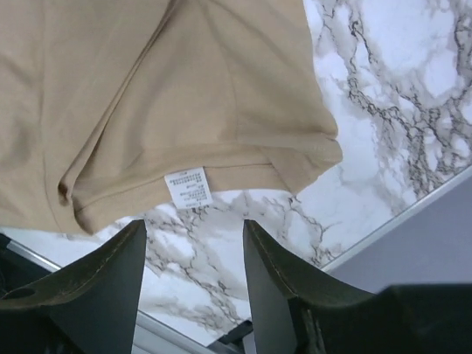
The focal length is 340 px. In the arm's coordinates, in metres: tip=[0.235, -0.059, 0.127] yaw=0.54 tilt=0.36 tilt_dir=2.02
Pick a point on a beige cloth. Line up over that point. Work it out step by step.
Beige cloth: at (78, 86)
Where the gripper would land: (193, 129)
Error right in the picture ≈ -0.077 m
Error up in the picture ≈ 0.033 m
Picture right, in the arm's axes = (cos(yaw), sin(yaw)) = (cos(0.54), sin(0.54)) = (0.858, 0.514)
Picture up, in the arm's axes = (-sin(yaw), cos(yaw)) = (-0.514, 0.858)
Move = error right × picture right + error up × picture up = -0.077 × (0.858, 0.514) + 0.033 × (-0.514, 0.858) = (-0.083, -0.011) m
Goal = tip + move = (0.235, -0.059) + (-0.083, -0.011) = (0.152, -0.070) m
Length of the move = √((-0.083)² + (-0.011)²) = 0.084 m
Already lined up (within 0.02 m)? 0.084 ≥ 0.02, so no
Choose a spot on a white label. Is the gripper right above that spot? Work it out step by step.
White label: at (189, 187)
Where the gripper would land: (193, 129)
Error right in the picture ≈ -0.005 m
Error up in the picture ≈ -0.046 m
Picture right, in the arm's axes = (cos(yaw), sin(yaw)) = (cos(0.54), sin(0.54)) = (0.858, 0.514)
Picture up, in the arm's axes = (-sin(yaw), cos(yaw)) = (-0.514, 0.858)
Move = error right × picture right + error up × picture up = -0.005 × (0.858, 0.514) + (-0.046) × (-0.514, 0.858) = (0.019, -0.042) m
Goal = tip + move = (0.235, -0.059) + (0.019, -0.042) = (0.254, -0.101) m
Length of the move = √(0.019² + (-0.042)²) = 0.046 m
Lined up (within 0.02 m)? 0.046 ≥ 0.02, so no
